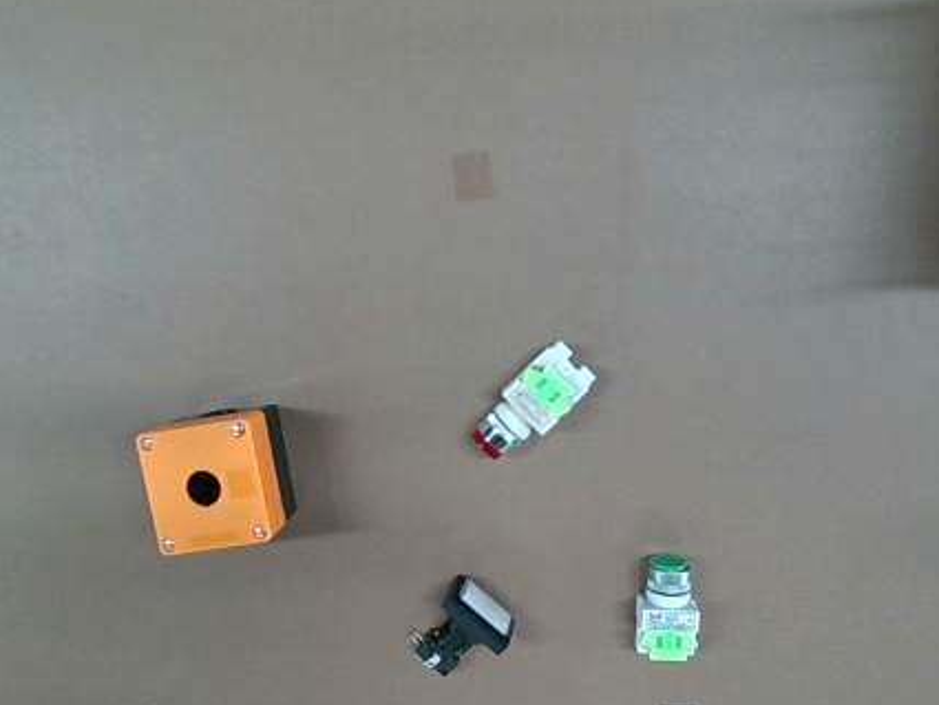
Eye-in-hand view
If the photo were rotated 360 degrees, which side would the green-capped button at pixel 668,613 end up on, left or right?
Right
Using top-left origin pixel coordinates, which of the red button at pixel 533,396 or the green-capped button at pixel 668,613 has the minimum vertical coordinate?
The red button
